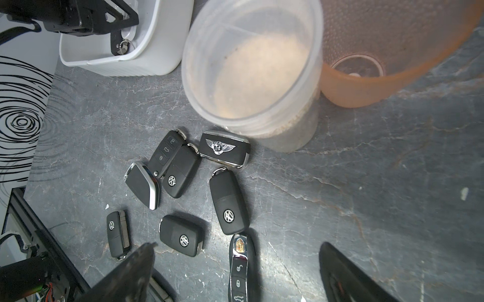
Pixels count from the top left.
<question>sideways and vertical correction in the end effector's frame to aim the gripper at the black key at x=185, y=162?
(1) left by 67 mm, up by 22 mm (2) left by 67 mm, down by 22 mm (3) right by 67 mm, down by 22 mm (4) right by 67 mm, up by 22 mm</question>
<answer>2</answer>
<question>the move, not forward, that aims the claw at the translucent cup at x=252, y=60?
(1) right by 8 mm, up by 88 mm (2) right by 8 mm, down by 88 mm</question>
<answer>1</answer>
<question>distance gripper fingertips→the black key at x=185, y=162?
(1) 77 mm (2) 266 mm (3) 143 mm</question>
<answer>3</answer>
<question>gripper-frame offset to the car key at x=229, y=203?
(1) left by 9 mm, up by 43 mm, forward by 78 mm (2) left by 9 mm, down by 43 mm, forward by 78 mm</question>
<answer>2</answer>
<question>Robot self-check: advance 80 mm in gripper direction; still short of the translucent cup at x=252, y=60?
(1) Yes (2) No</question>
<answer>2</answer>
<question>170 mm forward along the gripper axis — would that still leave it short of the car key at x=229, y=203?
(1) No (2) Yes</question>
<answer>1</answer>
